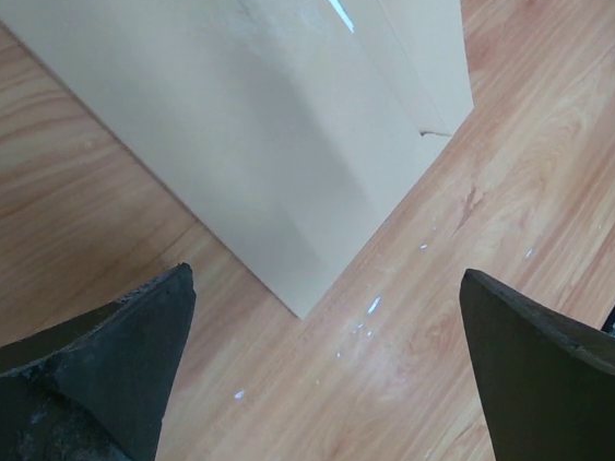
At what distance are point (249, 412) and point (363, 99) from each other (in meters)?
0.13

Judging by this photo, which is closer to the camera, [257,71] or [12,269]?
[12,269]

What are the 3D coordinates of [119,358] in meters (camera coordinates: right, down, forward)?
(-0.039, 0.027, 0.100)

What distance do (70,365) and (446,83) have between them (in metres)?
0.19

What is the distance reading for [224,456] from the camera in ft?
0.60

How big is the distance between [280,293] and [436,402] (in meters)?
0.13

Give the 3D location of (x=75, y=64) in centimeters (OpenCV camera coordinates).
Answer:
(-6.3, -4.5, 13.0)

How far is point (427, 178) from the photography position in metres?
0.22

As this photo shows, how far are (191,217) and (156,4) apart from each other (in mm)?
65

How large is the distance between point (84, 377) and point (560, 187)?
28.7 centimetres

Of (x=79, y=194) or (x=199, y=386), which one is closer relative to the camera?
(x=79, y=194)

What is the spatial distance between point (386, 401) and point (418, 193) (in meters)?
0.10

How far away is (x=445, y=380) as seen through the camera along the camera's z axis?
0.837ft

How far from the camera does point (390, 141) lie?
19.8cm

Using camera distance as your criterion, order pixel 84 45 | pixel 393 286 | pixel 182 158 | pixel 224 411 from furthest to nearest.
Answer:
pixel 393 286 → pixel 224 411 → pixel 182 158 → pixel 84 45

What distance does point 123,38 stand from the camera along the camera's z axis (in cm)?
13.5

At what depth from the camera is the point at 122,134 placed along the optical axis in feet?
0.46

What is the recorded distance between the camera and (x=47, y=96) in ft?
0.42

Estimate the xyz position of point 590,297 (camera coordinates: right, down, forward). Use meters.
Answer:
(0.211, 0.050, 0.340)

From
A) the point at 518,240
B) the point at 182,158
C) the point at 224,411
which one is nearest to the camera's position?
the point at 182,158

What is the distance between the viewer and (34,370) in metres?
0.07

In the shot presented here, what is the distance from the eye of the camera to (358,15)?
177mm

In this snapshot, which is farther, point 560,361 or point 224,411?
point 224,411
